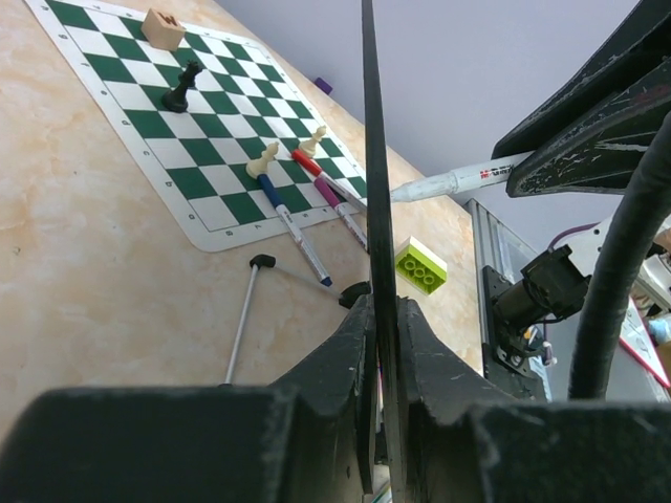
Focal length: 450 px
From the camera's viewpoint, the farther of the surface at column 520, row 462 and the surface at column 337, row 82 is the surface at column 337, row 82.
From the camera's viewpoint, the farther of the surface at column 17, row 113 and the surface at column 614, row 26 is the surface at column 614, row 26.
From the camera's viewpoint, the farther of the surface at column 276, row 298 and the surface at column 440, row 363 is the surface at column 276, row 298.
The range from the camera to the surface at column 22, row 115 is 14.9 inches.
The real-world distance between the surface at column 440, row 363 and the surface at column 614, row 26 is approximately 32.0 inches.
